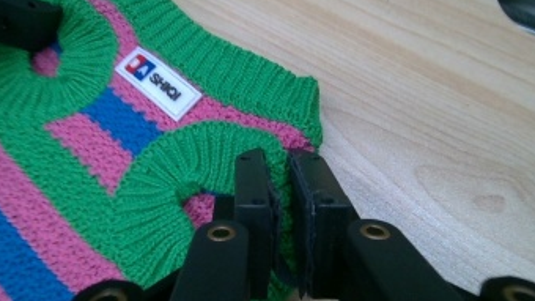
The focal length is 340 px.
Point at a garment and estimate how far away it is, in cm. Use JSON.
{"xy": [71, 177], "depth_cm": 10.2}
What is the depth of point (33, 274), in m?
0.091
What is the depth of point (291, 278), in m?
0.087
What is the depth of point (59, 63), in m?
0.140
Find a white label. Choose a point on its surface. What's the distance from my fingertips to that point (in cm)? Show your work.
Where the fingertips would meet: pixel (274, 179), depth ≈ 11.2 cm
White label: pixel (143, 70), depth ≈ 12.5 cm
Forward = object depth - fingertip depth = 12.5 - 11.2 = 1.3 cm
Right of the fingertips ≈ -4.7 cm
Down from the fingertips ≈ -3.9 cm
Straight-line distance = √(forward² + right² + down²) = √(1.3² + (-4.7)² + (-3.9)²) = 6.2 cm
